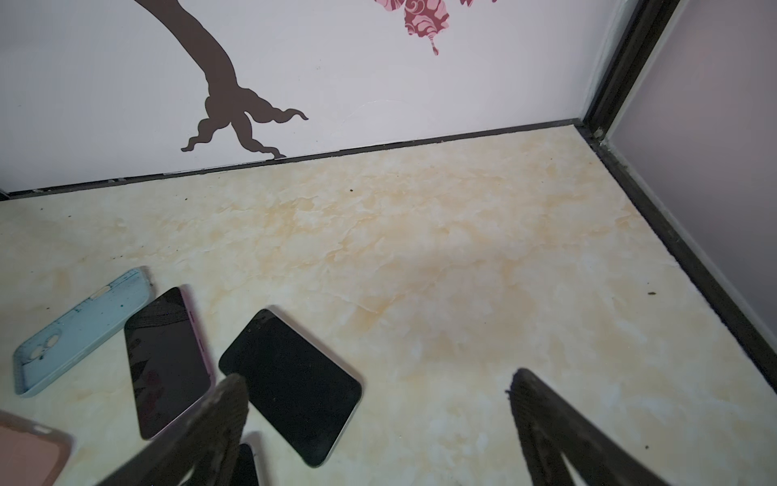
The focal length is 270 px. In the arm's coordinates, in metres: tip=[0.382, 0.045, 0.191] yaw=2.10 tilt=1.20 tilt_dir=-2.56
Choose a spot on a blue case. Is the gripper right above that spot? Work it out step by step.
Blue case: pixel (87, 329)
Spot straight below the gripper: (404, 446)
Error right in the image ≈ -0.384 m
Error up in the image ≈ 0.117 m
Image right, in the arm's axes = (cos(yaw), sin(yaw)) = (cos(2.10), sin(2.10)) = (-0.505, 0.863)
Image up, in the arm's axes = (-sin(yaw), cos(yaw)) = (-0.863, -0.505)
Move = error right * image right + error up * image up = -0.384 * (-0.505, 0.863) + 0.117 * (-0.863, -0.505) = (0.093, -0.390) m
Goal = tip + move = (0.382, 0.045) + (0.093, -0.390) = (0.475, -0.345) m
Distance to move = sqrt(0.093^2 + (-0.390)^2) = 0.401 m
Lined up (within 0.02 m)? 0.401 >= 0.02, so no
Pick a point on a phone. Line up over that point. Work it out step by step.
Phone: pixel (303, 392)
Spot straight below the gripper: (404, 446)
Error right in the image ≈ -0.091 m
Error up in the image ≈ 0.039 m
Image right, in the arm's axes = (cos(yaw), sin(yaw)) = (cos(2.10), sin(2.10)) = (-0.505, 0.863)
Image up, in the arm's axes = (-sin(yaw), cos(yaw)) = (-0.863, -0.505)
Move = error right * image right + error up * image up = -0.091 * (-0.505, 0.863) + 0.039 * (-0.863, -0.505) = (0.012, -0.098) m
Goal = tip + move = (0.382, 0.045) + (0.012, -0.098) = (0.394, -0.053) m
Distance to move = sqrt(0.012^2 + (-0.098)^2) = 0.099 m
Lined up to begin with (within 0.02 m)? 0.099 >= 0.02, so no
